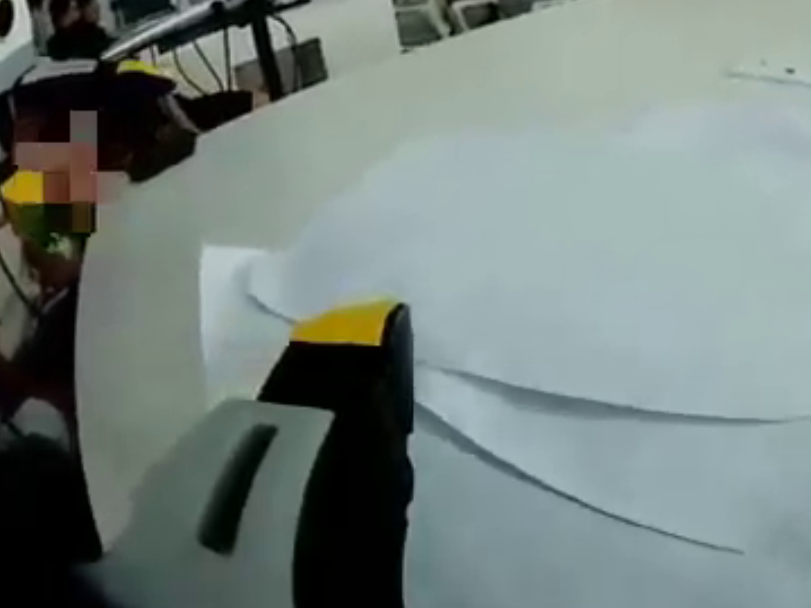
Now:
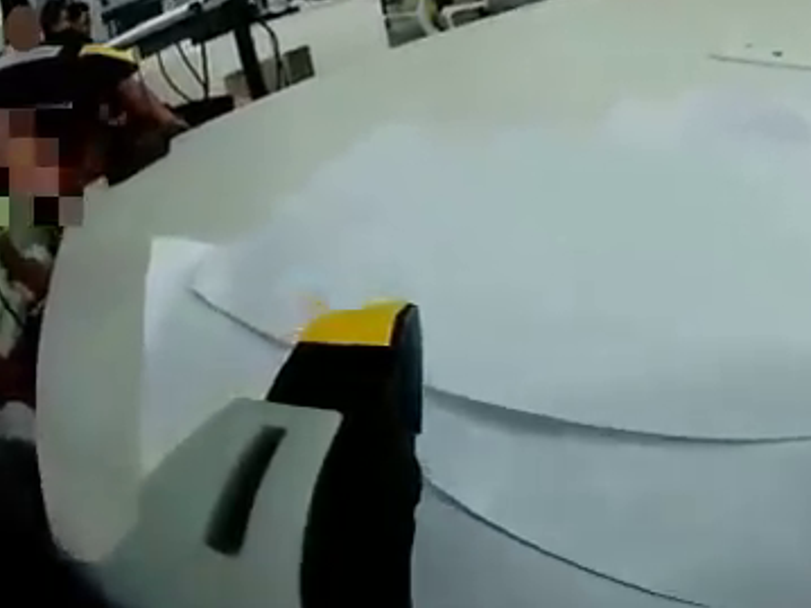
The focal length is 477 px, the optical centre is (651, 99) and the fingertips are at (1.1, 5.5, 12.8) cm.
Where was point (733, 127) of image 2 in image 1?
[746, 143]
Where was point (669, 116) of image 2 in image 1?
[682, 127]
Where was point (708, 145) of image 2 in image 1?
[724, 160]
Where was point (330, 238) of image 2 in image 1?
[354, 240]
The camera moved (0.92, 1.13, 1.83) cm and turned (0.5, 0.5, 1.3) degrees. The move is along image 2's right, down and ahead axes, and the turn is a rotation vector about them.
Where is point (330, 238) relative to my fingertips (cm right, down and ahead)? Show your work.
In image 1: (354, 240)
Lens distortion: too large to triangulate
Estimated depth: about 18.9 cm
Right of the camera: about -15.8 cm
Down from the camera: about 6.9 cm
Offset = (right, down, depth) - fingertips = (-15.8, 6.9, 18.9) - (1.1, 5.5, 12.8) = (-16.9, 1.4, 6.1) cm
If I closed now, would that point be between the fingertips? no
